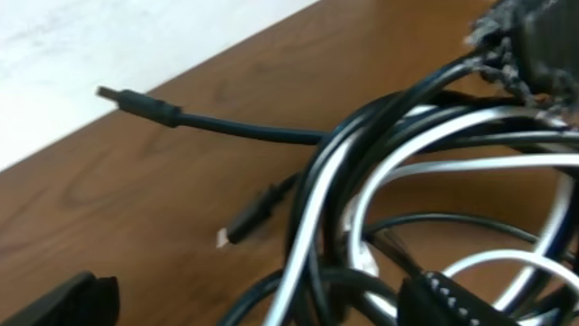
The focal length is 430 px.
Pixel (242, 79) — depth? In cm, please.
About 62.8 cm
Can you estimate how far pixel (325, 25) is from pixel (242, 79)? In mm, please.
About 216 mm
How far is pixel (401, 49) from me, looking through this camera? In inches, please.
About 27.5 in
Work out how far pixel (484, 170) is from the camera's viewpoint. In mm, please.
About 502 mm
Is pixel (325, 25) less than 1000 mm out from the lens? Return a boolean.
True
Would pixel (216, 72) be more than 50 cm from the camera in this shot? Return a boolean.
True
